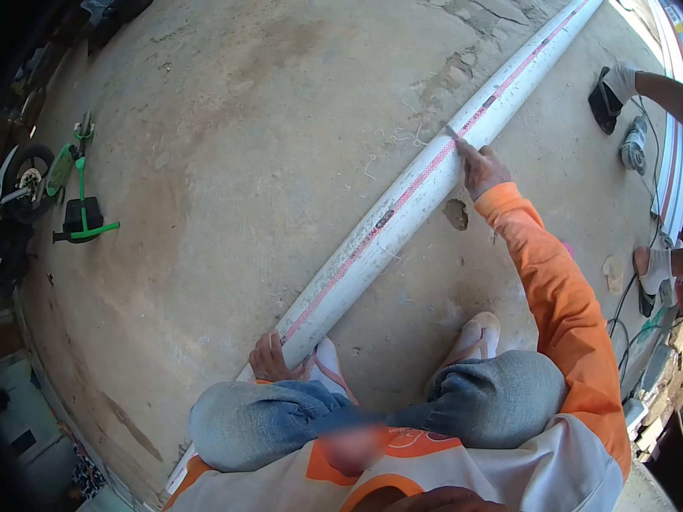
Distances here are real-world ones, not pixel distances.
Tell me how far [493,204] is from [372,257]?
8.39 inches

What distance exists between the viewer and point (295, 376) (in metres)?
0.509

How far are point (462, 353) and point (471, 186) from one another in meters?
0.337

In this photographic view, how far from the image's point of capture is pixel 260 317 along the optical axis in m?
0.586

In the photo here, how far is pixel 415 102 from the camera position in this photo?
0.482m

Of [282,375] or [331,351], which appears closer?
[282,375]

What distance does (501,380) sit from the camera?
171mm

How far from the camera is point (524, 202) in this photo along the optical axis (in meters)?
0.309

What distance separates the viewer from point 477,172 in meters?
0.335

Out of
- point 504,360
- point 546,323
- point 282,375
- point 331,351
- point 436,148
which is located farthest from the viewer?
point 331,351

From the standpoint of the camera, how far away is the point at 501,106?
14.42 inches

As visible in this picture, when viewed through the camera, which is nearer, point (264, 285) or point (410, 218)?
point (410, 218)

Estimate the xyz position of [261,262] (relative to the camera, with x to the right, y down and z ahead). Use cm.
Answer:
(-18.1, 1.5, 57.0)

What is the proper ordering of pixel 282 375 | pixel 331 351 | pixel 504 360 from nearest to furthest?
pixel 504 360 → pixel 282 375 → pixel 331 351

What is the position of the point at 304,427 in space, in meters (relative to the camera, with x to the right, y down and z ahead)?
(-0.048, 0.198, 0.258)

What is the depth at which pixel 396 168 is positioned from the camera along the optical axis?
1.651 feet

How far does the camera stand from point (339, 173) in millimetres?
524

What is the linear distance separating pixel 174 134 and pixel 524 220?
2.814 ft

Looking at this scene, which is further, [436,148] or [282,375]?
[282,375]

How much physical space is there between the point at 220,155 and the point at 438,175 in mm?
500

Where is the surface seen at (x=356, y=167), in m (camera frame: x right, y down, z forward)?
(0.028, -0.182, 0.514)

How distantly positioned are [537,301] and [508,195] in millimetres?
163

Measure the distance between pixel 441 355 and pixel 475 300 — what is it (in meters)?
0.142
